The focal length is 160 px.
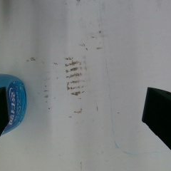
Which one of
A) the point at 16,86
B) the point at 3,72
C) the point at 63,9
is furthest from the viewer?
the point at 63,9

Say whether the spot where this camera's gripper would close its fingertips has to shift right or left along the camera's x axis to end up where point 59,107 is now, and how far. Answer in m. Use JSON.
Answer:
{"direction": "left", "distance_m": 0.039}

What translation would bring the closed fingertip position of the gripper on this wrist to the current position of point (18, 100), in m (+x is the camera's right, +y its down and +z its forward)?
(-0.094, 0.016, 0.113)

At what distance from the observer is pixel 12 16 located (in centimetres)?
28.0

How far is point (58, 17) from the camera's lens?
0.956ft

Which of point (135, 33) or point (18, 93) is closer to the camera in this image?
point (18, 93)

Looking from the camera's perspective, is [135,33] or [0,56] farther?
[135,33]

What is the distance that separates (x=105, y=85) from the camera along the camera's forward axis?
296 mm

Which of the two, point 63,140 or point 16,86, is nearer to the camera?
point 16,86

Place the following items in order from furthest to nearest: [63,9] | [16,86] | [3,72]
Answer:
[63,9], [3,72], [16,86]

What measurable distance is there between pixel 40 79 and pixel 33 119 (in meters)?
0.075

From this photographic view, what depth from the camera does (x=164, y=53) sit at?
1.034ft

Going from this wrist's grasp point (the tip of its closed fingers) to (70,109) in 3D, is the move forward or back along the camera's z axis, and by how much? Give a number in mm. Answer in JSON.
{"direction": "forward", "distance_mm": 172}

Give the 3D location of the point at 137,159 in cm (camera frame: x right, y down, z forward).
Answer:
(9.1, 13.4, 29.5)

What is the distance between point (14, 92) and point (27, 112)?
0.239 ft

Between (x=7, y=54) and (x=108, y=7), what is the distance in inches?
8.39

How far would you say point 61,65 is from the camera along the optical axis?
28.7 cm

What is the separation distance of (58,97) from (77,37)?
0.120 m

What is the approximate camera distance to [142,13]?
1.031 ft

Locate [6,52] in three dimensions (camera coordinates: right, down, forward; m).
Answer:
(-0.149, -0.063, 0.274)

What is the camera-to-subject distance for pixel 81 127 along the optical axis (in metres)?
0.285

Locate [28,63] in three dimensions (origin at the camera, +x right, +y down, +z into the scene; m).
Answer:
(-0.106, -0.041, 0.279)

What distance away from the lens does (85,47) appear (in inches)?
11.62

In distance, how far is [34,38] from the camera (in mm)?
283

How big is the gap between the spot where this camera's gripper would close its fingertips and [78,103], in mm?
177

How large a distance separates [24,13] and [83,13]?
0.369 feet

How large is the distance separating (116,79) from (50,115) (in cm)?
13.9
